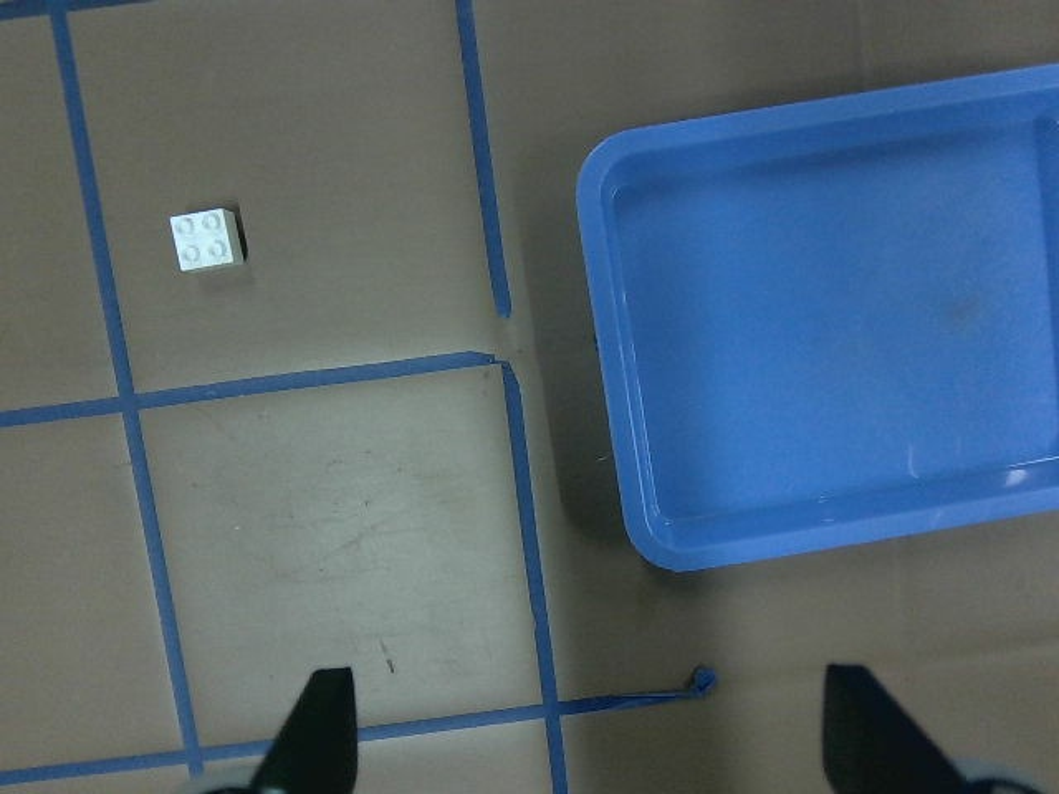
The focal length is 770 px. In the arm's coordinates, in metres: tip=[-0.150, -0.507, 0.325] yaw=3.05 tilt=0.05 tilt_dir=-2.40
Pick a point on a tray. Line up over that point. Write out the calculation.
Tray: at (821, 277)
Where the gripper would land: (539, 450)
Gap right in the image ≈ 0.180 m
Gap up in the image ≈ 0.107 m
Image right, in the arm's axes = (cos(yaw), sin(yaw)) = (cos(3.05), sin(3.05)) = (-0.996, 0.091)
Image up, in the arm's axes = (-sin(yaw), cos(yaw)) = (-0.091, -0.996)
Move = gap right × image right + gap up × image up = 0.180 × (-0.996, 0.091) + 0.107 × (-0.091, -0.996) = (-0.189, -0.090) m
Target = tip + move = (-0.150, -0.507) + (-0.189, -0.090) = (-0.339, -0.597) m
Length of the move = √((-0.189)² + (-0.090)²) = 0.209 m
Lined up before the move (within 0.02 m)? 0.209 ≥ 0.02, so no
